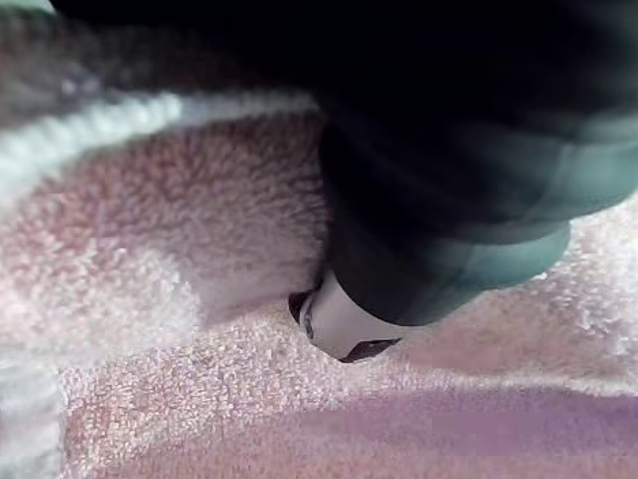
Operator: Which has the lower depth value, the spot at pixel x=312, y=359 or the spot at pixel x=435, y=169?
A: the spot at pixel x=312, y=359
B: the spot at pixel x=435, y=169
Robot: B
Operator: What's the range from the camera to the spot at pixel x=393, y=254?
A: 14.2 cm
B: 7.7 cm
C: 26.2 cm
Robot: B
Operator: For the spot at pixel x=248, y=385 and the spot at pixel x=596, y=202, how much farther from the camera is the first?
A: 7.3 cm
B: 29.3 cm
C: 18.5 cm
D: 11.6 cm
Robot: A
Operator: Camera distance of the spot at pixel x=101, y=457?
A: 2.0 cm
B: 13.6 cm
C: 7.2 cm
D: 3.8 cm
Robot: B
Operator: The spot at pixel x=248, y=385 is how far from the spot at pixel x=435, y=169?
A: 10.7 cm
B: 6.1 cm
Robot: A
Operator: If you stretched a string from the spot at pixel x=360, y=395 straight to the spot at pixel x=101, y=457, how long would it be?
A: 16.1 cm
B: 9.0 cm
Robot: B
